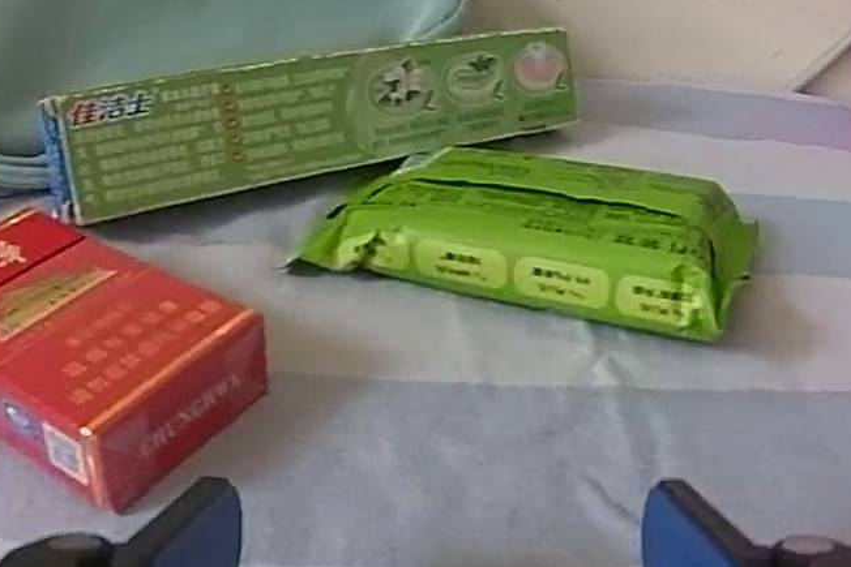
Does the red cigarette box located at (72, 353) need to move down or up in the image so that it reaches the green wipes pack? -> Up.
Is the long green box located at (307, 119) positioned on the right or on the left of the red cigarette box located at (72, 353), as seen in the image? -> Right.
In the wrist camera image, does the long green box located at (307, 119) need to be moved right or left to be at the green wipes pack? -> Right.
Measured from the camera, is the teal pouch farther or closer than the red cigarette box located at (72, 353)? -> Farther.
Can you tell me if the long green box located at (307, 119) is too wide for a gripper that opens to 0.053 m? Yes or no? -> No.
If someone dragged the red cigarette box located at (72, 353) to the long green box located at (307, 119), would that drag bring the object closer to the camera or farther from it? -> Farther.
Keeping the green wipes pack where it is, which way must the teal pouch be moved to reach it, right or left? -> Right.
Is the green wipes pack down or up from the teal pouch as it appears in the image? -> Down.
